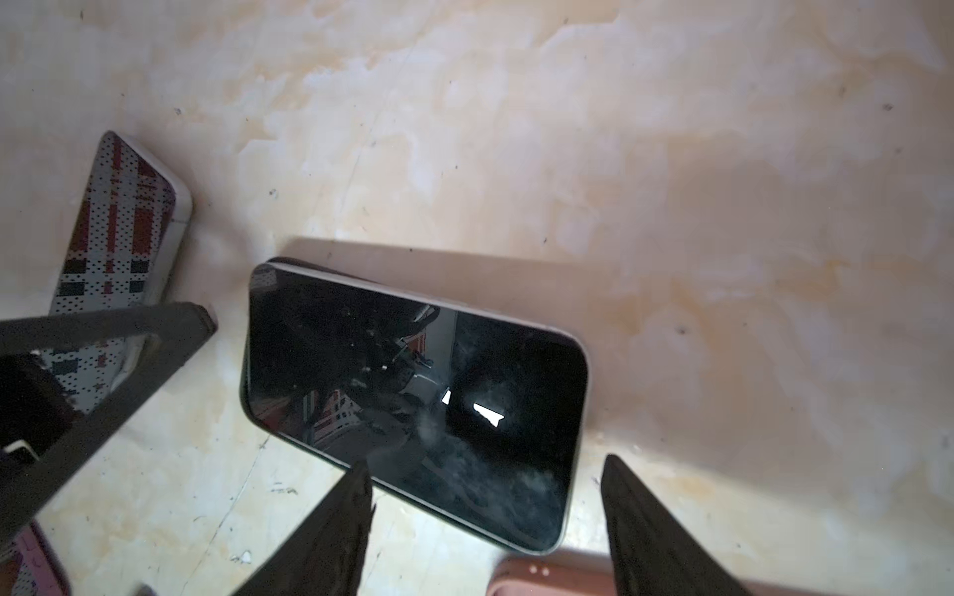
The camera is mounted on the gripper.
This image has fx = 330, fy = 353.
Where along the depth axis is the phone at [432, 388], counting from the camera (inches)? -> 4.7 in
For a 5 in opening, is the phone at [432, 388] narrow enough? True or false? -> True
